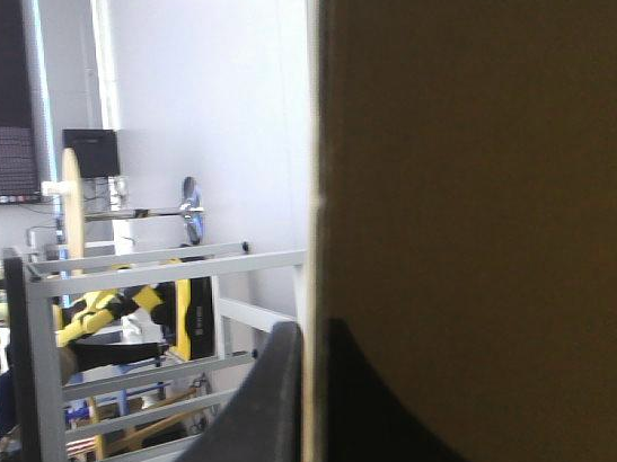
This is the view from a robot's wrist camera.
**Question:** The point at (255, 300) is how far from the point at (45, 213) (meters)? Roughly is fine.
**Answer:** 2.2

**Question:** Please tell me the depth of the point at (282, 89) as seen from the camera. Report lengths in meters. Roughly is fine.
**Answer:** 1.9

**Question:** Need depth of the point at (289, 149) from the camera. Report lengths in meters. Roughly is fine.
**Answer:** 1.9

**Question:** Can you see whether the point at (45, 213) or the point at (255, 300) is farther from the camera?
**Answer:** point at (45, 213)

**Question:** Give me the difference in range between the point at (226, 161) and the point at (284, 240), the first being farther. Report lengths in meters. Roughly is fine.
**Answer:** 0.4

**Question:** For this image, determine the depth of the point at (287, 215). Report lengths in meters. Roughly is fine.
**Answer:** 2.0

